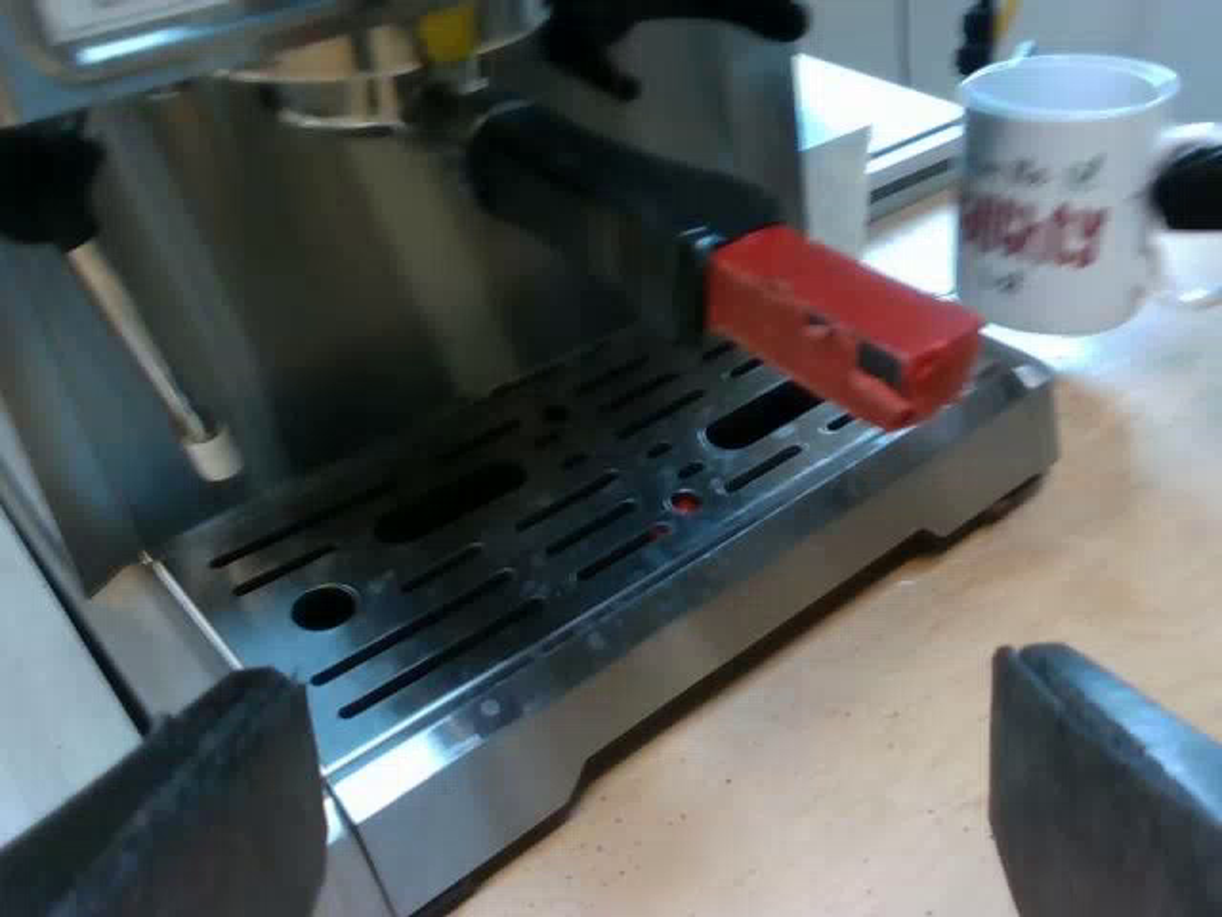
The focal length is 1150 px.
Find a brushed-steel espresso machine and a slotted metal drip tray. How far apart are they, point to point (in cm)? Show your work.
Brushed-steel espresso machine: pixel (375, 419), depth ≈ 39.4 cm
Slotted metal drip tray: pixel (409, 577), depth ≈ 34.7 cm
Gap across the image ≈ 5.4 cm
Depth gap = 39.4 - 34.7 = 4.7 cm
Straight-line distance = √(gap across the image² + depth gap²) = √(5.4² + 4.7²) = 7.2 cm
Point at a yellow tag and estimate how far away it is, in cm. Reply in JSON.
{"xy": [443, 48], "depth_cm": 24.2}
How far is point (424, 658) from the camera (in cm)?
32.2
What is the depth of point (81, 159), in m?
0.284
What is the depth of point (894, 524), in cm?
39.1
